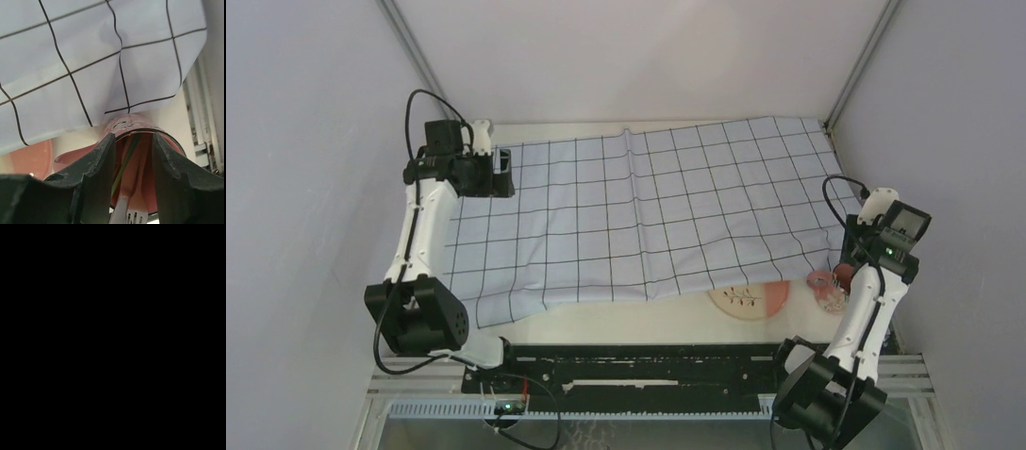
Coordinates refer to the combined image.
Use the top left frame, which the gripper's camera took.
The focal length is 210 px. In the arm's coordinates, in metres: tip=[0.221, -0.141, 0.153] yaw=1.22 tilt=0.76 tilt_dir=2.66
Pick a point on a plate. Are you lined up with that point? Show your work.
Plate: at (30, 159)
Going straight down, the gripper lands at: (128, 125)
Gap right in the image ~ -0.124 m
Gap up in the image ~ -0.062 m
Image right, in the arm's axes = (cos(yaw), sin(yaw)) = (cos(1.22), sin(1.22)) = (0.344, 0.939)
Image up, in the arm's axes = (-sin(yaw), cos(yaw)) = (-0.939, 0.344)
Move = gap right * image right + gap up * image up = -0.124 * (0.344, 0.939) + (-0.062) * (-0.939, 0.344) = (0.016, -0.138) m
Target = tip + move = (0.221, -0.141) + (0.016, -0.138) = (0.237, -0.279) m
Length of the move = sqrt(0.016**2 + (-0.138)**2) = 0.139 m
Lined up (within 0.02 m)? 0.139 >= 0.02, so no
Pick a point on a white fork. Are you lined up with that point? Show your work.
White fork: at (137, 213)
Going straight down, the gripper lands at: (128, 125)
Gap right in the image ~ 0.009 m
Gap up in the image ~ -0.089 m
Image right, in the arm's axes = (cos(yaw), sin(yaw)) = (cos(1.22), sin(1.22)) = (0.344, 0.939)
Image up, in the arm's axes = (-sin(yaw), cos(yaw)) = (-0.939, 0.344)
Move = gap right * image right + gap up * image up = 0.009 * (0.344, 0.939) + (-0.089) * (-0.939, 0.344) = (0.087, -0.022) m
Target = tip + move = (0.221, -0.141) + (0.087, -0.022) = (0.308, -0.163) m
Length of the move = sqrt(0.087**2 + (-0.022)**2) = 0.090 m
Lined up (within 0.02 m)? 0.090 >= 0.02, so no
